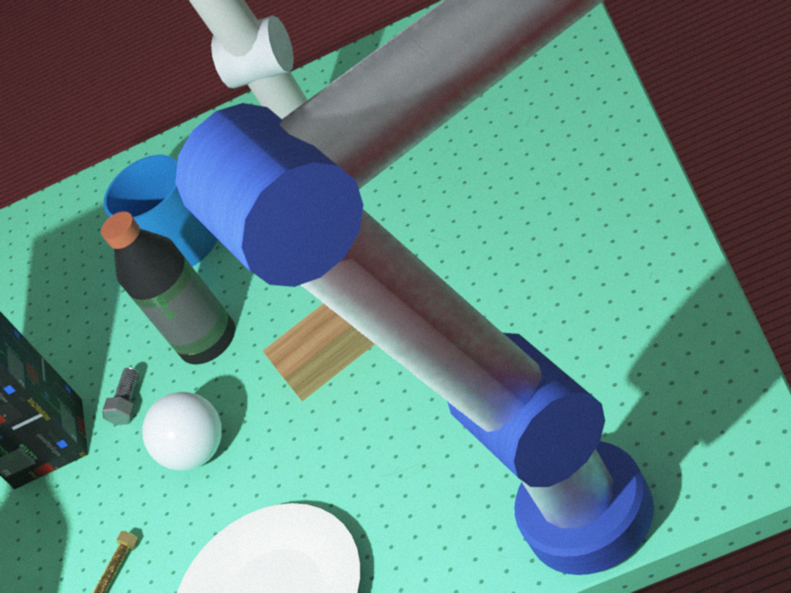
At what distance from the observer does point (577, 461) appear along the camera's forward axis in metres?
1.11

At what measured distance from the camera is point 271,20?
148.2 centimetres

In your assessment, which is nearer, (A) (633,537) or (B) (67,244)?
(A) (633,537)

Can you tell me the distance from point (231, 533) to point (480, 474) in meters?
0.21

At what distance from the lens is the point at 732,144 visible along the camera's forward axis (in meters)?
2.26

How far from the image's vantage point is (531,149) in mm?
1493

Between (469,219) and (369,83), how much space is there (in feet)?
1.83

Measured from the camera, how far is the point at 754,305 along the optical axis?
81.75 inches

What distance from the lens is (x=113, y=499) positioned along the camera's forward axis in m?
1.43

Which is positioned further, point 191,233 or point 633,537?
point 191,233

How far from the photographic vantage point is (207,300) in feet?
4.79

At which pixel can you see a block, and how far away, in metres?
(316,350), 1.392 metres

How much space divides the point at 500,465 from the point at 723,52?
49.87 inches

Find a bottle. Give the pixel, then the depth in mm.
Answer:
(168, 290), 1422 mm

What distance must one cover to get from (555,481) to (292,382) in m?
0.35

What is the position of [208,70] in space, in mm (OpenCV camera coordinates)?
(-327, -394, 2873)

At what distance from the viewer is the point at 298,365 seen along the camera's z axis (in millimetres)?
1390

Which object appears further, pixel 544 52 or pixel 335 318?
pixel 544 52

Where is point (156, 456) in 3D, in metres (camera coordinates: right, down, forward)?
(-0.200, 0.134, 1.381)
